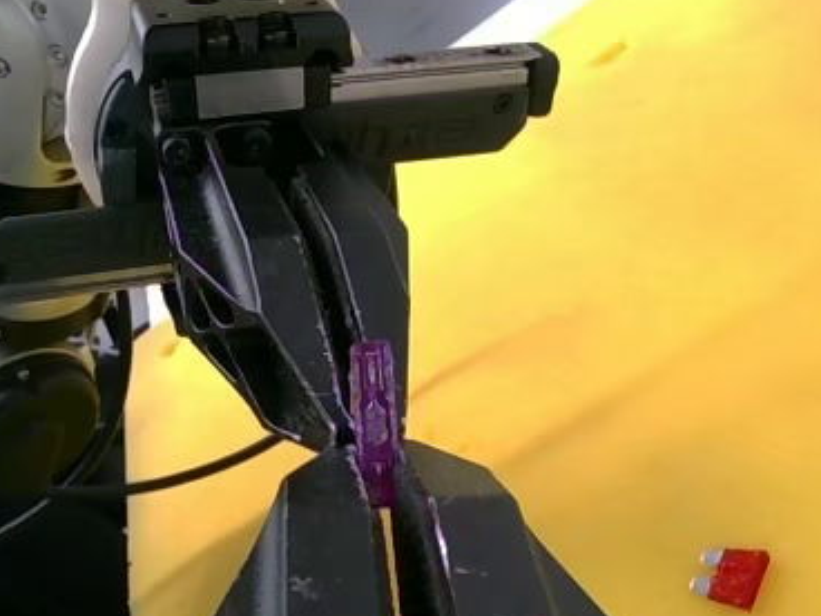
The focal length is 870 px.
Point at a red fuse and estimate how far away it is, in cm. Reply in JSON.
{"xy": [739, 568], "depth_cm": 25.2}
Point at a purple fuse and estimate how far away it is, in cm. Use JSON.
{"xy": [373, 367], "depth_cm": 9.6}
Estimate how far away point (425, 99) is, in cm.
16.5
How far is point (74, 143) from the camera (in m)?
0.18
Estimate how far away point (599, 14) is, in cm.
55.9
